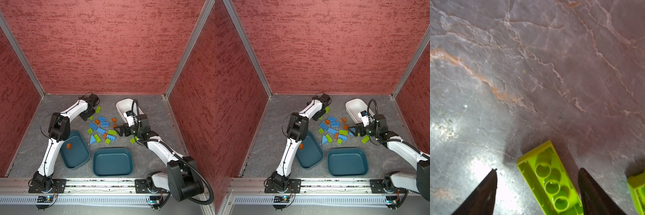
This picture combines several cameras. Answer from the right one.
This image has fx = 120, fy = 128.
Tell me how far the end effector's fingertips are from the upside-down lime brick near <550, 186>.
Something like 0.020 m.
